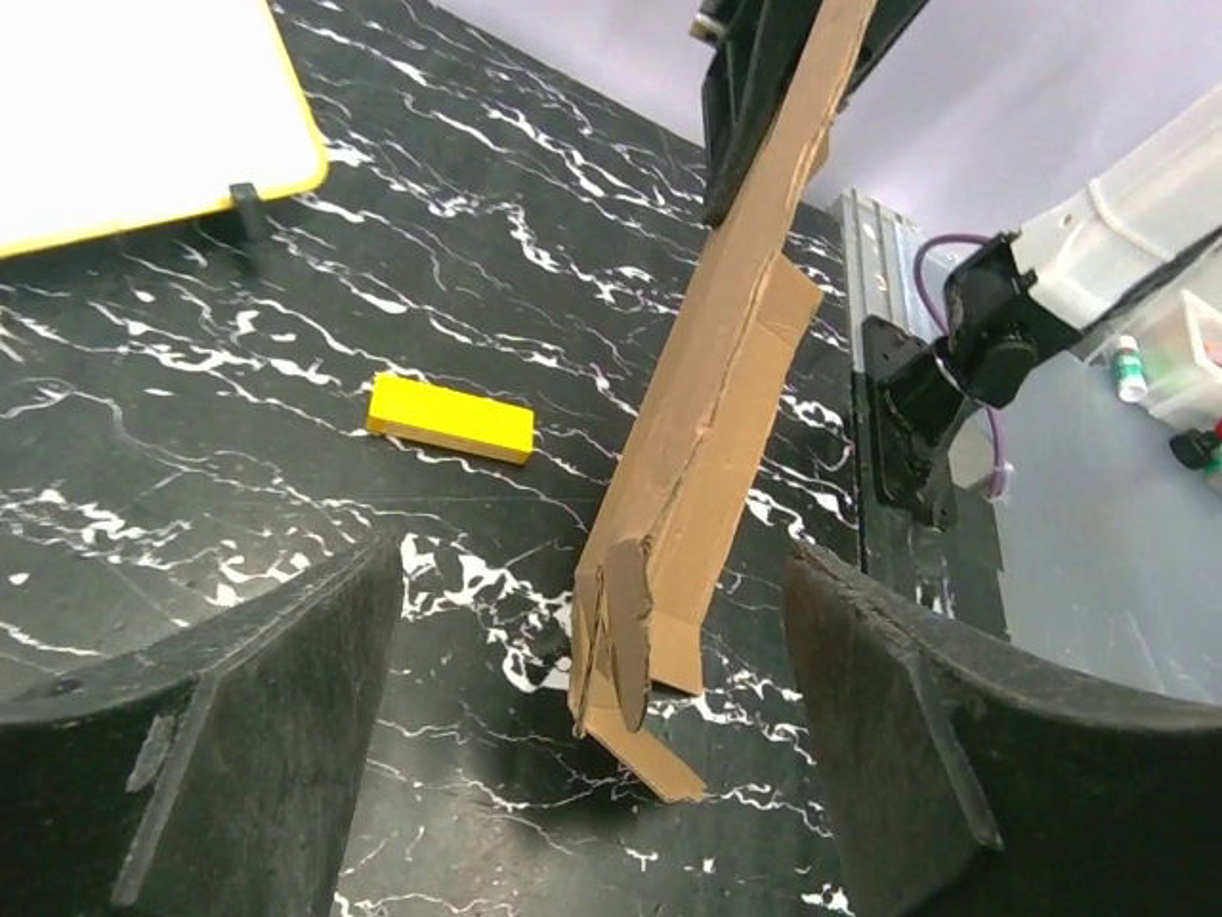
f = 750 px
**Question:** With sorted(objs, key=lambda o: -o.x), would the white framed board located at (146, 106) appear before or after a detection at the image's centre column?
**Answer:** After

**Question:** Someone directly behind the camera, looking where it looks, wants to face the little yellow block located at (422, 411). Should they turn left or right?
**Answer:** Left

